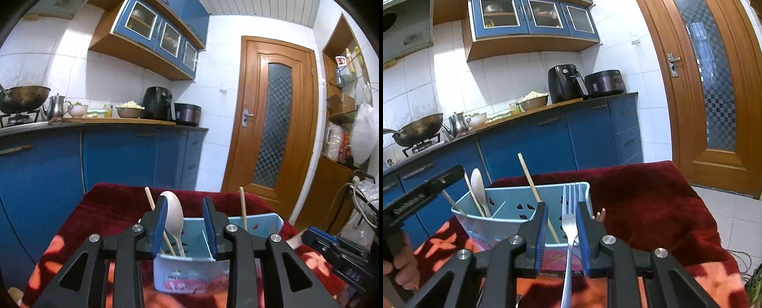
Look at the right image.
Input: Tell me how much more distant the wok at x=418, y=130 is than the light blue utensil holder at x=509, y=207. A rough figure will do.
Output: 13 in
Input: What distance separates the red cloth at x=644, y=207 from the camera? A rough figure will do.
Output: 11 in
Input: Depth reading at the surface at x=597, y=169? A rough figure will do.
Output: 19 in
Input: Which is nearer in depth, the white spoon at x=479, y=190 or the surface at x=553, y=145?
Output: The white spoon at x=479, y=190
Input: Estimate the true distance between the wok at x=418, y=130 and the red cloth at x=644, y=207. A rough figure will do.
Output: 35 in
